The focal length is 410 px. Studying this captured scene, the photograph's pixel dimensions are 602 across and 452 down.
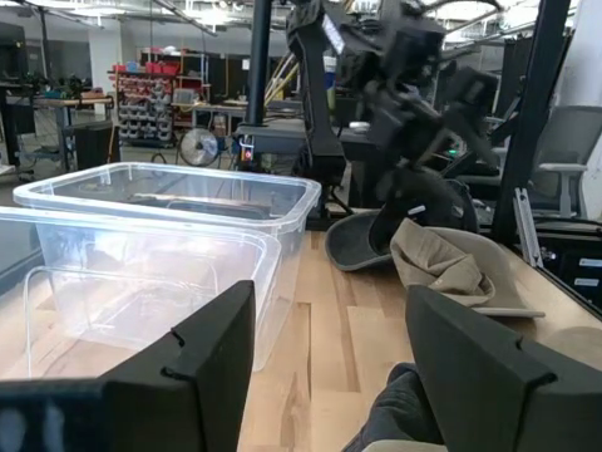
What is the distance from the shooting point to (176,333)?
2.87 inches

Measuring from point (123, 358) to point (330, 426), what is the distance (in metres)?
0.18

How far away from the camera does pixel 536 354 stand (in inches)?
2.73

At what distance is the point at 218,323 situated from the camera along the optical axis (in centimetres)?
7.7

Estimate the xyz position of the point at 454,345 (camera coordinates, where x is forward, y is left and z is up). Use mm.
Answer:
(82, -31, -24)

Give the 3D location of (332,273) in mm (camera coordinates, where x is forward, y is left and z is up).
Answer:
(502, -39, -58)

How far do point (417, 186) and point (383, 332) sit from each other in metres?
0.23

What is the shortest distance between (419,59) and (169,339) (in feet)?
1.56

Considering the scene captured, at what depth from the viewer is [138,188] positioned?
0.47m

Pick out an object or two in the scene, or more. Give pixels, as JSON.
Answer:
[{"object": "tan hat", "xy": [453, 271]}]

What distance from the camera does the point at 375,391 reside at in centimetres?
32.1

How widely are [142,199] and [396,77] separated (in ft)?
1.07

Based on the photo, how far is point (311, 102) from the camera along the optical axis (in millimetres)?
675

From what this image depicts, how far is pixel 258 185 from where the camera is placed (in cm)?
44.9

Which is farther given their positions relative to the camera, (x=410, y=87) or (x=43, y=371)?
(x=410, y=87)

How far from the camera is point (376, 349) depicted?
37.1cm

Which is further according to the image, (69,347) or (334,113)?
(334,113)

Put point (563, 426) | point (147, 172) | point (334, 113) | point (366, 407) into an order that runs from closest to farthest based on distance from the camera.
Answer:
1. point (563, 426)
2. point (366, 407)
3. point (147, 172)
4. point (334, 113)
